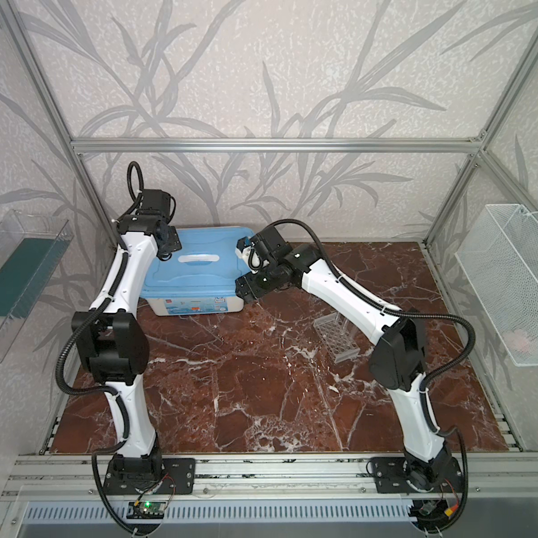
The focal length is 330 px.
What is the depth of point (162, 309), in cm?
98.8
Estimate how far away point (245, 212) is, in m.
1.19
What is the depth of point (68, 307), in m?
0.99
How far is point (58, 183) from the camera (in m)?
0.94
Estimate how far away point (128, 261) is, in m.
0.58
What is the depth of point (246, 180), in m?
1.08
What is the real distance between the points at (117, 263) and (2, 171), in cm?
41.6
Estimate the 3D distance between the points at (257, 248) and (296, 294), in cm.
41.0
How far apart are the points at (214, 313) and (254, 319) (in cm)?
13.0
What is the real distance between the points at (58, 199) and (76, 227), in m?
0.12
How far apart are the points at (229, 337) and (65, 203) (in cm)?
62.9
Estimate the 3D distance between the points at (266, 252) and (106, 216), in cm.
72.8
